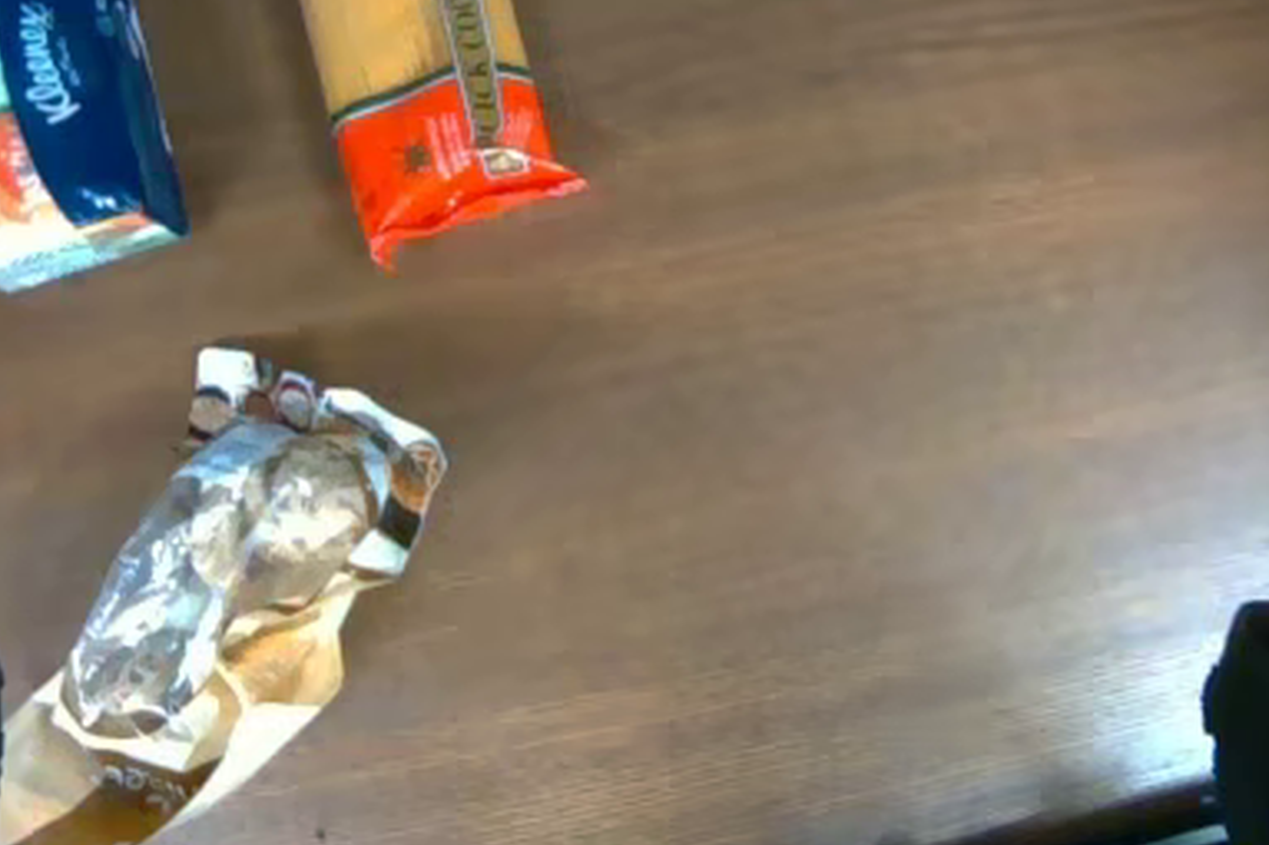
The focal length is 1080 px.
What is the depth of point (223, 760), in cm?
36.6
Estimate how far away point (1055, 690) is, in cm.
43.4
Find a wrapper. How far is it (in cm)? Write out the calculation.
Pixel: (200, 674)
Opposite edges: (106, 580), (329, 698)
Size in the image = √((329 − 106)² + (698 − 580)²) = 252 px
Actual size ≈ 8.8 cm
Depth = focal length × actual size / size in the image = 1080 × 8.8 / 252 = 37.7 cm
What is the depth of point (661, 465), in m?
0.436
